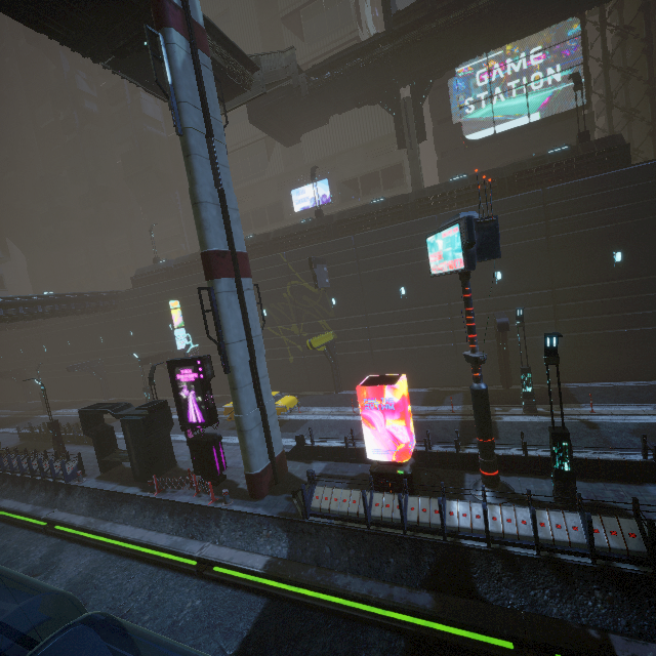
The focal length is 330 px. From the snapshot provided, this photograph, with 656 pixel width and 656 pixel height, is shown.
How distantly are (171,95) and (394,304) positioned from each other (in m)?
17.5

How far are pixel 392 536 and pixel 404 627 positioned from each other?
228 cm

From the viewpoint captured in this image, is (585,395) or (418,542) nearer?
(418,542)

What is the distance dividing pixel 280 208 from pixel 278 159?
6.04m

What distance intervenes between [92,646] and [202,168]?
43.2 feet

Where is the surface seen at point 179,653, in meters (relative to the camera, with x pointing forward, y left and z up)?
(8.91, 4.03, -8.84)

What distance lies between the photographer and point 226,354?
505 inches

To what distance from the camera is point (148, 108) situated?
151 ft

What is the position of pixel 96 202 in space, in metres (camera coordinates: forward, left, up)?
(52.44, 36.95, 20.07)

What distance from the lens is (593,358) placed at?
1977cm

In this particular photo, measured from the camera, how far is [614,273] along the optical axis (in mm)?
18766

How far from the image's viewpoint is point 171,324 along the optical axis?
110 ft

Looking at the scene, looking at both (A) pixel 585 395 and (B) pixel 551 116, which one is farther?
(B) pixel 551 116

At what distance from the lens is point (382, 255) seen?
2372 cm

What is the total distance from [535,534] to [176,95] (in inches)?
712

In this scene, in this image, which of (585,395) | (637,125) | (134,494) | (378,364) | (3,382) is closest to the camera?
(134,494)

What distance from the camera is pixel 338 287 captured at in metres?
25.5

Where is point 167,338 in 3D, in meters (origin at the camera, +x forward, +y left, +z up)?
(34.22, 16.74, -1.12)

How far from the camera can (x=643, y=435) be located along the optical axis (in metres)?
11.3

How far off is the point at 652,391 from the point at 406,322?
45.0 feet

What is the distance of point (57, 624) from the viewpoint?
10.5 metres

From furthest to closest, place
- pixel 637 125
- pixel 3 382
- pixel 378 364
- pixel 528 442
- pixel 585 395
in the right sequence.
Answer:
1. pixel 3 382
2. pixel 637 125
3. pixel 378 364
4. pixel 585 395
5. pixel 528 442

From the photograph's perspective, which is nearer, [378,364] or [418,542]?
[418,542]
